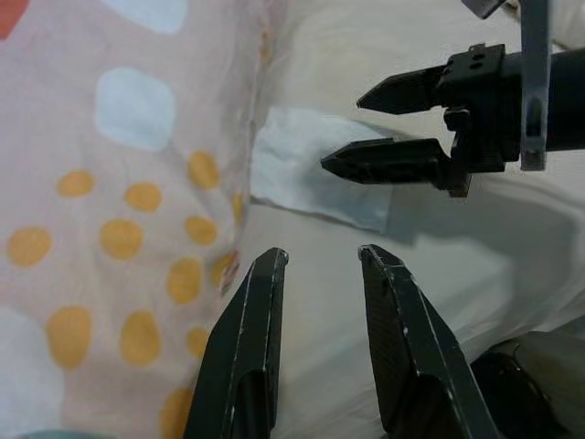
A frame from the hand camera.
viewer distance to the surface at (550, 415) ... 33.0 cm.
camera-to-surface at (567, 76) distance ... 16.4 cm.
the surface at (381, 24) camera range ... 44.2 cm.
